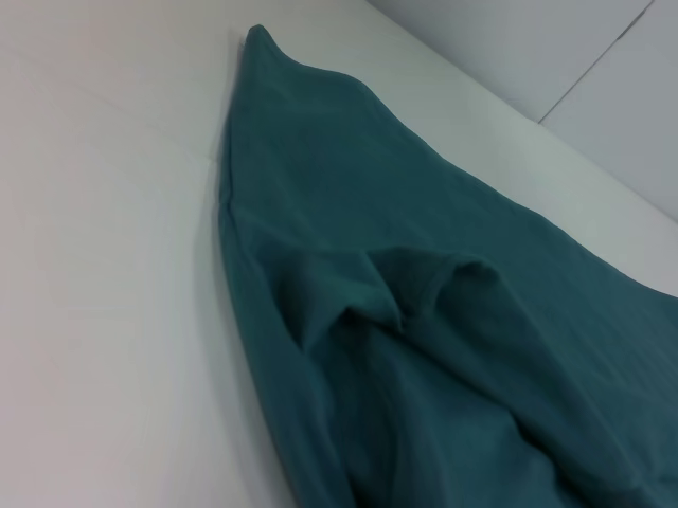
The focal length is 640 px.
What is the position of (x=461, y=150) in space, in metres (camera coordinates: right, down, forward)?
(0.121, -0.101, 0.606)

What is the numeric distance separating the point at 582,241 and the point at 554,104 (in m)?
0.349

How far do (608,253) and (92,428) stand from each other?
0.604 metres

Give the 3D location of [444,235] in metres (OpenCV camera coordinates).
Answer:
(0.076, -0.016, 0.435)

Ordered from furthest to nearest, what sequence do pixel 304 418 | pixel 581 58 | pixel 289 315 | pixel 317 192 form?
pixel 581 58
pixel 317 192
pixel 289 315
pixel 304 418

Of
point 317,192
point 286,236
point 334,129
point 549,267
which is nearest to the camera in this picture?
point 286,236

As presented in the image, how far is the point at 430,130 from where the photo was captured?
1.943 feet

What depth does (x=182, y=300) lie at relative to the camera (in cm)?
24.1

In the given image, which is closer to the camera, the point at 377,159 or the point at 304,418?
the point at 304,418

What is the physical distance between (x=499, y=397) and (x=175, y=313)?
5.97 inches

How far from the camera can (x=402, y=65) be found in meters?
0.696

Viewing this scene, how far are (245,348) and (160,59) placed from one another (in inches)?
7.96

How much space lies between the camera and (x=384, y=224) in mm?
387

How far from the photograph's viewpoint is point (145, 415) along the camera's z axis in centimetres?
19.6

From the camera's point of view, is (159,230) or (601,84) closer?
(159,230)

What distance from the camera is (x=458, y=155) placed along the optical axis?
0.593 meters

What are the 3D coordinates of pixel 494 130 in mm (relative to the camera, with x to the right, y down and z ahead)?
(186, -147, 743)

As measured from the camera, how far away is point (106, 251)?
23.5 centimetres

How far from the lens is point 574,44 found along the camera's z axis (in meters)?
0.860

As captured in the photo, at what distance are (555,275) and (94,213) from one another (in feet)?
1.244

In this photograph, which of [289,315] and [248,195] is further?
[248,195]

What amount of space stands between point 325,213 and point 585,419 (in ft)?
0.538

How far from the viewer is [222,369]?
22.8 centimetres
